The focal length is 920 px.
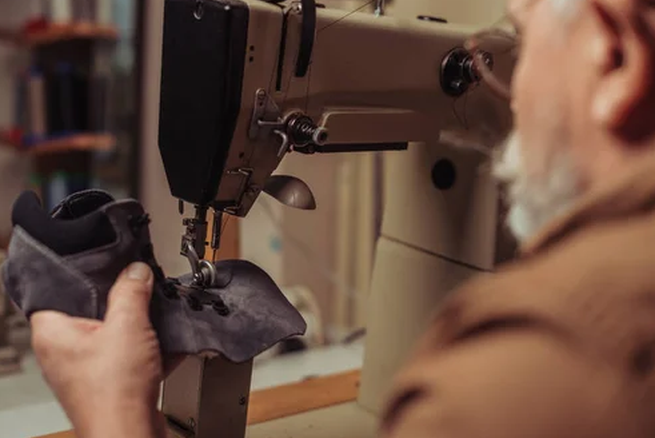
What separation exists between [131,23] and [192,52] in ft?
6.86

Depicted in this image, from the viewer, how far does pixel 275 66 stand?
1.09 m

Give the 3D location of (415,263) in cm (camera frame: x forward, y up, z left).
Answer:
(142, -7, -14)

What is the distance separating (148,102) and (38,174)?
912mm

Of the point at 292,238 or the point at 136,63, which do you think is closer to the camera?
the point at 292,238

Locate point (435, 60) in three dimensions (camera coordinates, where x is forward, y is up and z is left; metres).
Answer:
(1.25, 0.21, -0.15)

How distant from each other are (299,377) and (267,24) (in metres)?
0.86

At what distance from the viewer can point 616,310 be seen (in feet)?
1.54

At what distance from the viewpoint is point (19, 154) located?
335 cm

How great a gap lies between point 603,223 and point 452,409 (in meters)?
0.15

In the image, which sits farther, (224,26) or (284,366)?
(284,366)

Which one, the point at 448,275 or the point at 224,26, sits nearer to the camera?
the point at 224,26

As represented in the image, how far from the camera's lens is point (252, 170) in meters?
1.10

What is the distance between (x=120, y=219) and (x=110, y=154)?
2412 mm

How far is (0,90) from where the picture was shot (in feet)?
11.0

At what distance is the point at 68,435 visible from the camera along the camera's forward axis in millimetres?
1261

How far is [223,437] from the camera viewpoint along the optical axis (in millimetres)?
1098

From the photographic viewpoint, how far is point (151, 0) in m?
2.48

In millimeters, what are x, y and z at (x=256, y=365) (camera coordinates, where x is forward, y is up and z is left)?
(1810, -287, 139)

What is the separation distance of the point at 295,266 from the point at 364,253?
0.20 meters

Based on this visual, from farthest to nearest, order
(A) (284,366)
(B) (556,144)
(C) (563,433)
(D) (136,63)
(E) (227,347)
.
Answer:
(D) (136,63)
(A) (284,366)
(E) (227,347)
(B) (556,144)
(C) (563,433)

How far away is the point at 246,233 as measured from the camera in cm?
202

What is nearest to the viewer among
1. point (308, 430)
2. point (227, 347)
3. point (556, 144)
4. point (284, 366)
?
point (556, 144)
